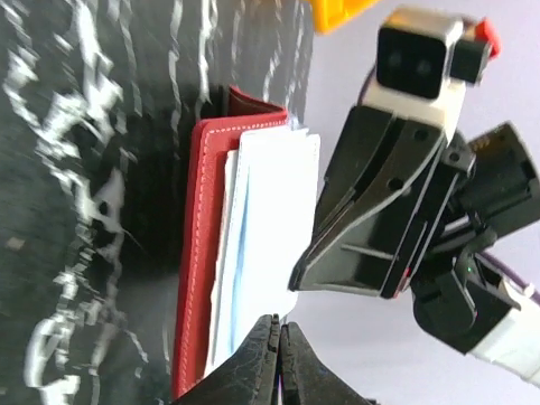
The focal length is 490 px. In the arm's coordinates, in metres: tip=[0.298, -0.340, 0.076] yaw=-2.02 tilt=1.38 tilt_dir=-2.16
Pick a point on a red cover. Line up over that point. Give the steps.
Red cover: pixel (187, 350)
Where the gripper would land: (80, 294)
Offset right in the image ≈ -0.003 m
Offset up in the image ≈ -0.023 m
Image right, in the arm's axes = (cos(yaw), sin(yaw)) = (cos(-2.02), sin(-2.02)) = (-0.434, -0.901)
Image up, in the arm's axes = (-sin(yaw), cos(yaw)) = (0.901, -0.434)
Move = offset right × image right + offset up × image up = -0.003 × (-0.434, -0.901) + (-0.023) × (0.901, -0.434) = (-0.019, 0.013) m
Goal = tip + move = (0.298, -0.340) + (-0.019, 0.013) = (0.279, -0.327) m
Length of the move = √((-0.019)² + 0.013²) = 0.023 m
Lined up to begin with (within 0.02 m)? 0.023 ≥ 0.02, so no
